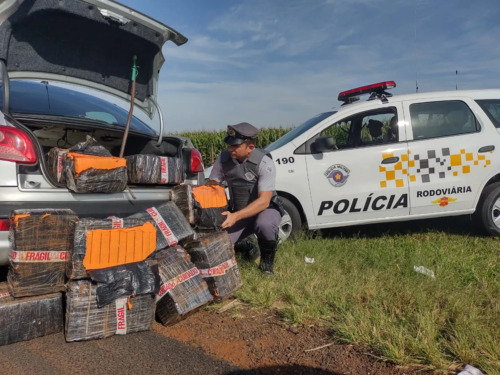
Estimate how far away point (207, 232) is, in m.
3.393
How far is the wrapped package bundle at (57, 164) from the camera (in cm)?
298.0
